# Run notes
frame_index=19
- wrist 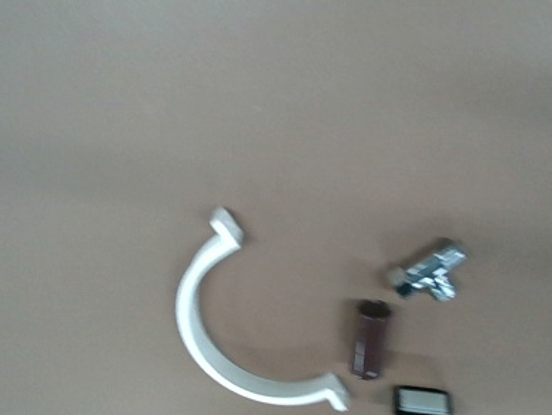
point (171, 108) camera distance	422 mm
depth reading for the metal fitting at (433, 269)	409 mm
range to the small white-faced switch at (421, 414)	441 mm
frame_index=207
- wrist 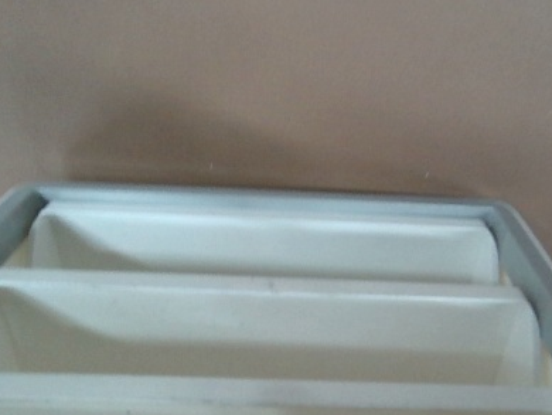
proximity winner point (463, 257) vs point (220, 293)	point (220, 293)
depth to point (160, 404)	189 mm
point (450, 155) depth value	305 mm
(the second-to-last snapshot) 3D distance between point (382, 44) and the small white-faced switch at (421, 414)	296 mm
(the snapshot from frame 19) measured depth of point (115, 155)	440 mm
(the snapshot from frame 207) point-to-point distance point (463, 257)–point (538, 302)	65 mm
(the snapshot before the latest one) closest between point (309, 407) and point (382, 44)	point (382, 44)
